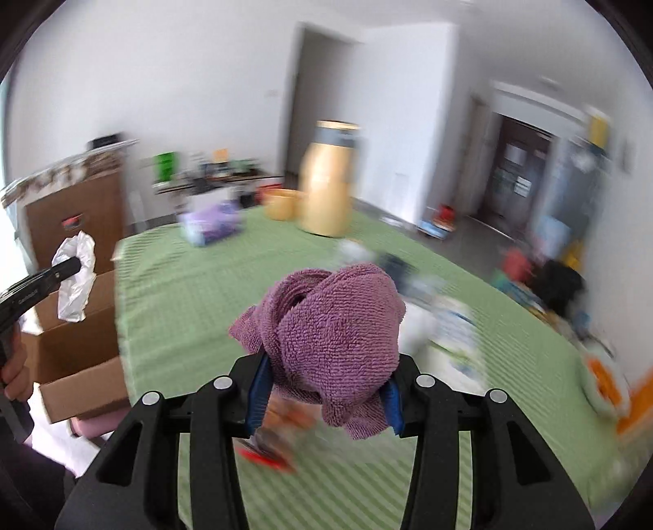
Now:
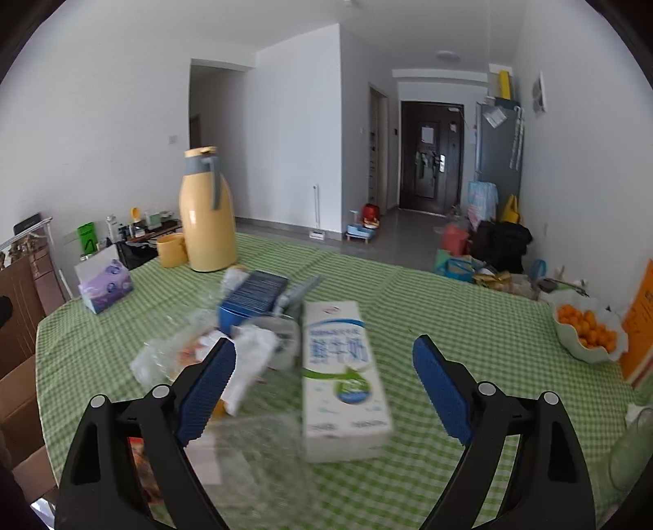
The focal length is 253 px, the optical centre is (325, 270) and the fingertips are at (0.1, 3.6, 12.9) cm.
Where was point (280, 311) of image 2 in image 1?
[414, 292]
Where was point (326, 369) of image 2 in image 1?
[445, 345]
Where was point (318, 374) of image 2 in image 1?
[440, 346]
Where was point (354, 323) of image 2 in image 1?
[465, 319]
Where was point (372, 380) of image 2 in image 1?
[475, 363]
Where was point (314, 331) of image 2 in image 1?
[439, 317]
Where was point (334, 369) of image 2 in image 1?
[451, 347]
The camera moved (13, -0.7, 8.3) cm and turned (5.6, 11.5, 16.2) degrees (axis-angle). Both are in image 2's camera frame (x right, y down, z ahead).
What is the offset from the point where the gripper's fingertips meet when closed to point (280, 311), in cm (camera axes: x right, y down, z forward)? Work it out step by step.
Same point in image 1: (414, 292)
Lens distortion: too large to triangulate
Estimated depth ≈ 29.2 cm
Right of the camera ≈ -5.4 cm
Down from the camera ≈ 4.9 cm
Offset = (right, down, depth) - fingertips = (-5.4, 4.9, 29.2) - (0.1, 3.6, 12.9) = (-5.5, 1.3, 16.3) cm
Between the fingers? no
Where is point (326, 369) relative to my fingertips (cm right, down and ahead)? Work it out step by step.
Same point in image 1: (445, 345)
Lens distortion: too large to triangulate
Estimated depth ≈ 23.5 cm
Right of the camera ≈ 0.1 cm
Down from the camera ≈ 9.8 cm
Offset = (right, down, depth) - fingertips = (0.1, 9.8, 23.5) - (0.1, 3.6, 12.9) = (0.0, 6.2, 10.6) cm
Between the fingers? no
